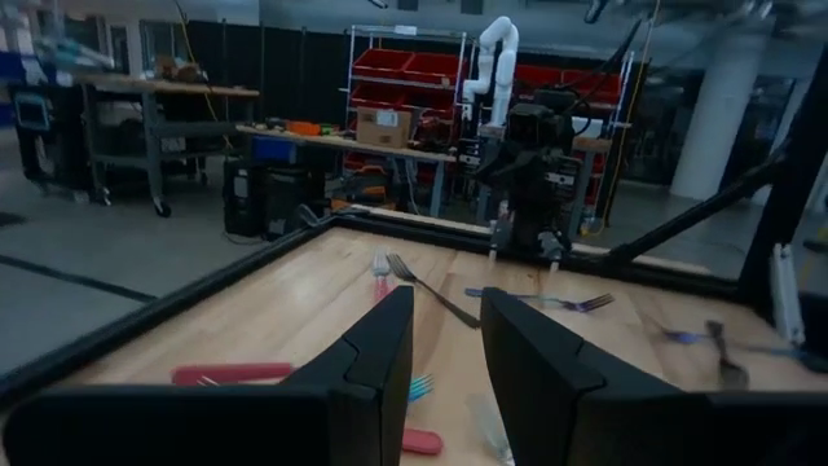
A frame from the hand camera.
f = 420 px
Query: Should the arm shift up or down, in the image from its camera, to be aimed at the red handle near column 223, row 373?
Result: down
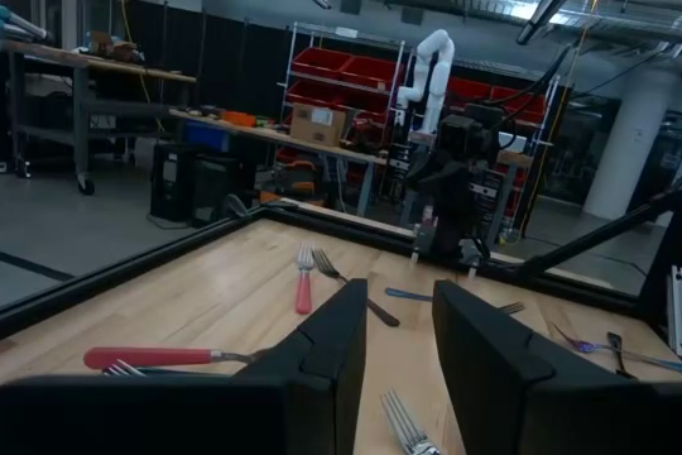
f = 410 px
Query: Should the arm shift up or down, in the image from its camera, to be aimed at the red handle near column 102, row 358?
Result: down
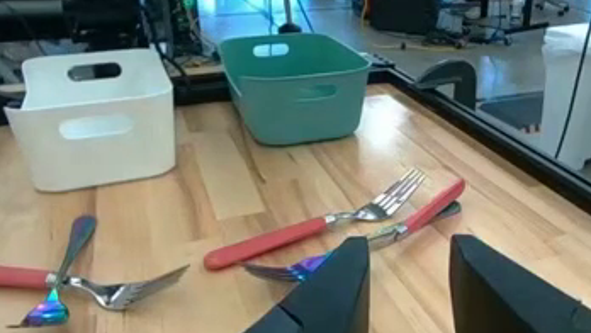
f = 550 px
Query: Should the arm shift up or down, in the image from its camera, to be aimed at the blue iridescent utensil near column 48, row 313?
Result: down
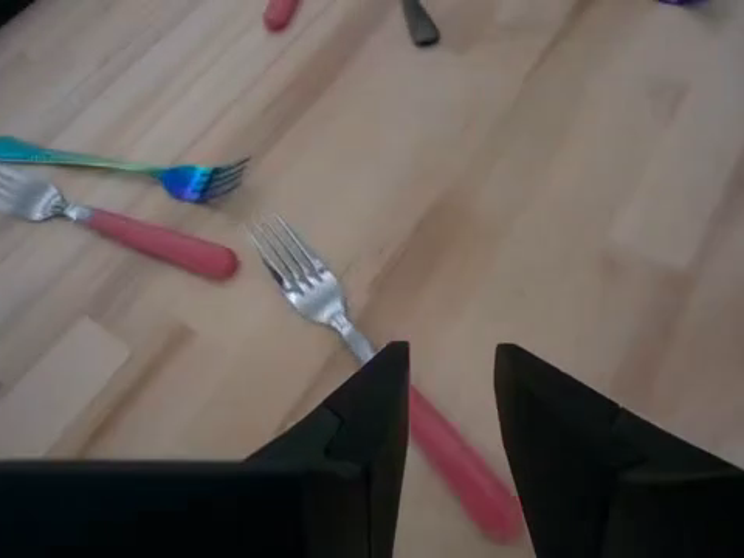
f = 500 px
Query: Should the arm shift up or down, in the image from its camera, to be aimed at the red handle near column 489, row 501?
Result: down
